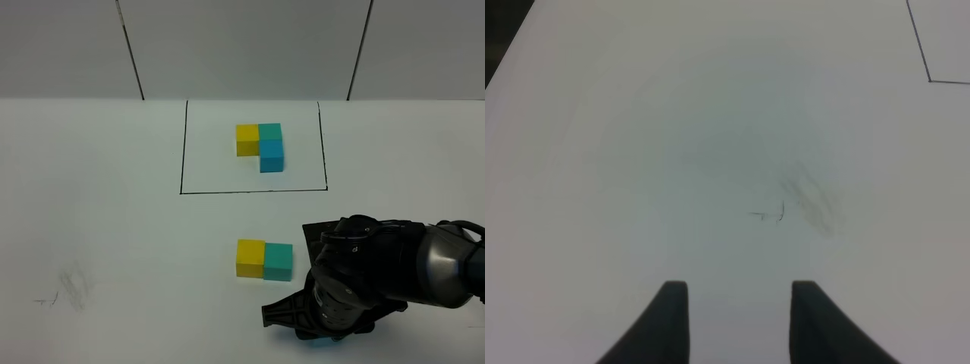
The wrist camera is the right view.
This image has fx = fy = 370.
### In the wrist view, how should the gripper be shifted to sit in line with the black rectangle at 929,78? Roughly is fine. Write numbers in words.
Right: twenty-two centimetres, then up: two centimetres

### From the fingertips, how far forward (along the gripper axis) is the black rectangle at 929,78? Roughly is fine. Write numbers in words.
Thirty-two centimetres

